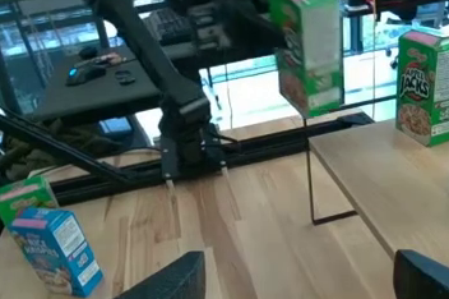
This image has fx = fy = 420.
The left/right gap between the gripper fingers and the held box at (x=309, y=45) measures 3.0 centimeters right.
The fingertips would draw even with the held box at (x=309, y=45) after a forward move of 32.5 centimeters.
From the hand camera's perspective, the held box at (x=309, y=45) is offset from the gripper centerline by 5.2 centimeters up.
